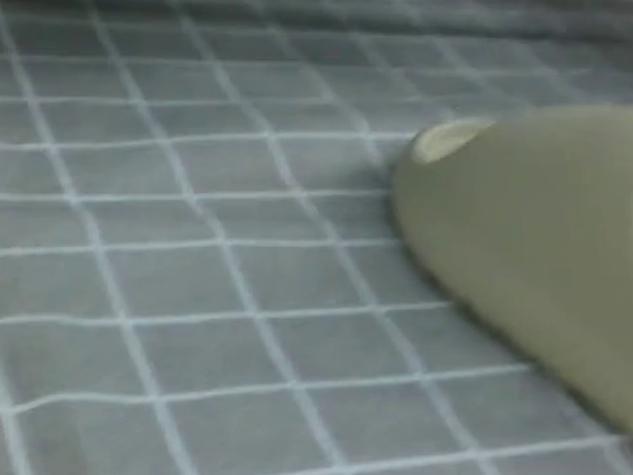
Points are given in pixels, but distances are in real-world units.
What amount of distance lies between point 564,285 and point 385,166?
14.0cm

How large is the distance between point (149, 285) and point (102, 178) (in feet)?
0.237

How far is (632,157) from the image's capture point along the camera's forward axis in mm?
417

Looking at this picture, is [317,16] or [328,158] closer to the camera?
[328,158]

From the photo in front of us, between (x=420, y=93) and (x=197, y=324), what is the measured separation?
0.250m

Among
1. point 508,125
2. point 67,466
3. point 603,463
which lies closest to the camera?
point 67,466

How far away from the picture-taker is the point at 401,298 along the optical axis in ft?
1.465

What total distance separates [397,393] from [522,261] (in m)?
0.071

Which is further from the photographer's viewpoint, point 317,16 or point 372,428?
point 317,16

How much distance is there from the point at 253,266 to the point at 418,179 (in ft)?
0.273

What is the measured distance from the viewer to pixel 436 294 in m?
0.455

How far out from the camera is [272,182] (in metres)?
0.497

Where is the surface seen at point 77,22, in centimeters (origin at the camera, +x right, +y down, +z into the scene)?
(-11.8, -10.6, 58.6)

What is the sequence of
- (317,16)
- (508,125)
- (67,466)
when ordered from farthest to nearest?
(317,16) > (508,125) > (67,466)

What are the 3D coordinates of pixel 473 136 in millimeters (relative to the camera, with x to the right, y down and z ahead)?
(68, -44, 526)

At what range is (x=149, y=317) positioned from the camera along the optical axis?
39.7cm

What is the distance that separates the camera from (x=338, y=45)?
0.637 meters

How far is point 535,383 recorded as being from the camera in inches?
16.53

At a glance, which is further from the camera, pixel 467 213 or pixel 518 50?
pixel 518 50

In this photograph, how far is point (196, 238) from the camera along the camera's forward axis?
0.447 metres

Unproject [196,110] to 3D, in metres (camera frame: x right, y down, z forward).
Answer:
(-0.054, -0.057, 0.536)

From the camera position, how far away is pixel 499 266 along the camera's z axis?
0.434 metres

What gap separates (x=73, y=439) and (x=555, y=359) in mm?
175
